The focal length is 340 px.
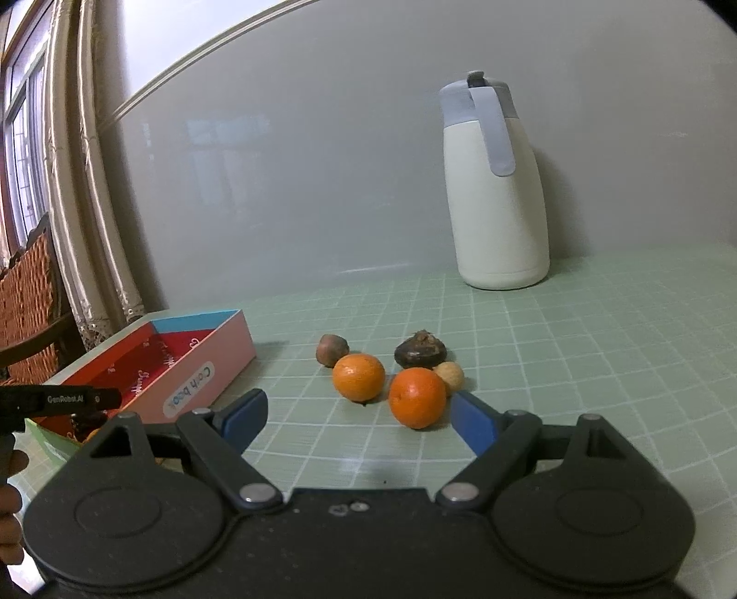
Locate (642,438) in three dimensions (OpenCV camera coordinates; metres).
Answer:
(0.167, 0.074, 0.141)

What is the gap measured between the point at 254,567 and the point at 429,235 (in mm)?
529

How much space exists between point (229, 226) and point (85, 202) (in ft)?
1.45

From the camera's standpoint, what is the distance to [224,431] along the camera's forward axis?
95 millimetres

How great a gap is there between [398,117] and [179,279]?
59.0 centimetres

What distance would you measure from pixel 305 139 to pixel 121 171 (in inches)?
21.09

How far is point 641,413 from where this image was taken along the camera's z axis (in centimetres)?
15.9

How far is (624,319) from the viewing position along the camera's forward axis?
26.5 centimetres

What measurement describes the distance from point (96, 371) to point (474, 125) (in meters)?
0.52

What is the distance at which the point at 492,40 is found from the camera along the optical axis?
0.37 m

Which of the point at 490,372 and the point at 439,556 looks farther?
the point at 490,372

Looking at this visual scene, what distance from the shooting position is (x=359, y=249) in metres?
0.57

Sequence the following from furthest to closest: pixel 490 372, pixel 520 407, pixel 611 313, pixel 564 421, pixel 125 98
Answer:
pixel 125 98 > pixel 611 313 > pixel 490 372 > pixel 520 407 > pixel 564 421

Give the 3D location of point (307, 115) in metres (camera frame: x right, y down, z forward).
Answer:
(-0.090, -0.334, 0.504)

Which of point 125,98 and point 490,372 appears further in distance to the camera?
point 125,98

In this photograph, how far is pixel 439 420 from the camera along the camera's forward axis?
0.714ft

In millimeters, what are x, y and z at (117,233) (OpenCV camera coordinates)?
(-599, -198, 671)

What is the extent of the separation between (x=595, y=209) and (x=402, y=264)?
0.34 metres

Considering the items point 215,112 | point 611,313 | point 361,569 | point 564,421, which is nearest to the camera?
point 361,569

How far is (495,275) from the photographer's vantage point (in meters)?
0.39

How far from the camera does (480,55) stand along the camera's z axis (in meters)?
0.39

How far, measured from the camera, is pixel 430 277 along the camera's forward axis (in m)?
0.51

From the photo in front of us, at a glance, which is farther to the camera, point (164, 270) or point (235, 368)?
point (164, 270)
